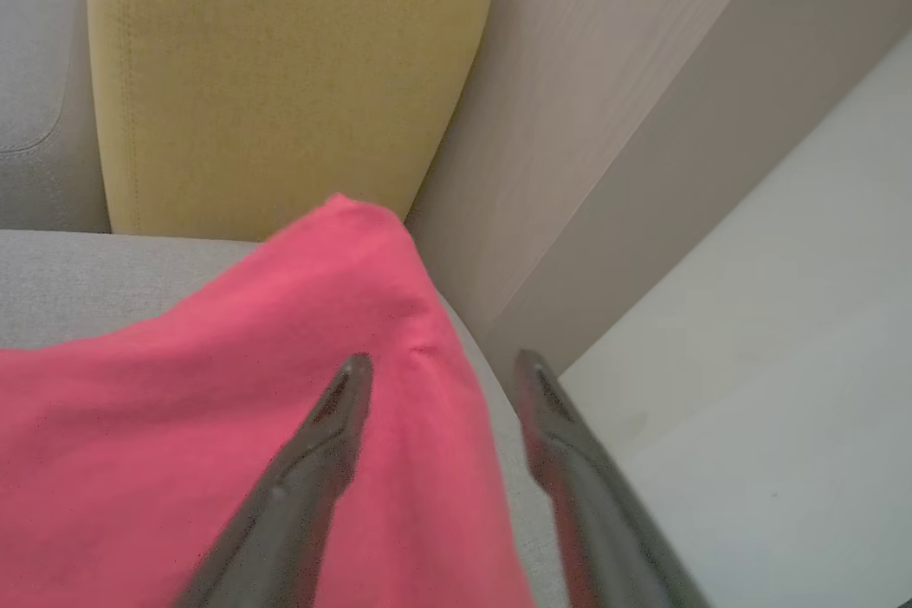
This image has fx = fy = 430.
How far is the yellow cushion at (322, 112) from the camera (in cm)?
37.2
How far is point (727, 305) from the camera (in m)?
0.45
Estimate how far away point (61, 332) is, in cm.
23.0
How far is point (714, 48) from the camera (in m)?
0.27
